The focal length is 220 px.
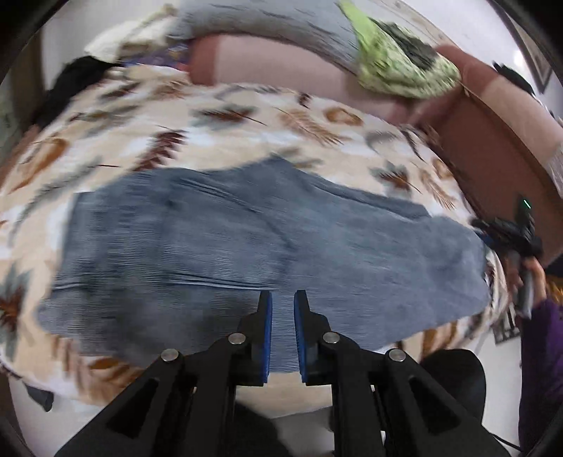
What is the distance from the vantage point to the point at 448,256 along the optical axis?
1.001 ft

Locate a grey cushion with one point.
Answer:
(264, 21)

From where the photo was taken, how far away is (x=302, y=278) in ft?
0.705

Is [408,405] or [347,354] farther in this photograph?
[347,354]

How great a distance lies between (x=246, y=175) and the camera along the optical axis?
26.8cm

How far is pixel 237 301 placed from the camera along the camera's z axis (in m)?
0.176

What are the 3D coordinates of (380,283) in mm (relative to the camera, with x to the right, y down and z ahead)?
(124, 52, 244)

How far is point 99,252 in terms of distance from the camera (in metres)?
0.151

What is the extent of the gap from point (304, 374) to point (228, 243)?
0.496ft

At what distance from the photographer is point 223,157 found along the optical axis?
12.27 inches

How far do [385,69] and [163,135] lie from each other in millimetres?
618

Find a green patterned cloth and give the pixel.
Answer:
(397, 63)

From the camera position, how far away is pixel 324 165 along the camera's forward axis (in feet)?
1.212

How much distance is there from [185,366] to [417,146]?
0.848 meters

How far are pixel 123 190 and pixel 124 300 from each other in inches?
4.56

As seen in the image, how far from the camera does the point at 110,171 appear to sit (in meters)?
0.238

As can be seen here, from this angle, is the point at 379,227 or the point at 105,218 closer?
the point at 105,218

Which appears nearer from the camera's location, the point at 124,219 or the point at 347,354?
the point at 347,354

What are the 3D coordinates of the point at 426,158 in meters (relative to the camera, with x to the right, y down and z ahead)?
(0.494, -0.284, 0.571)
